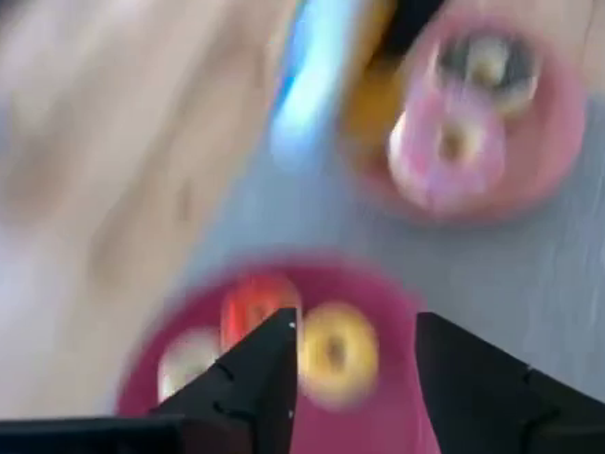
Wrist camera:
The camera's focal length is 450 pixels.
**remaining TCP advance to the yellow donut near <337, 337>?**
17.2 centimeters

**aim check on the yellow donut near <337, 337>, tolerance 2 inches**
no

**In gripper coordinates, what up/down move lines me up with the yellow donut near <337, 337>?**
10.5 centimeters down

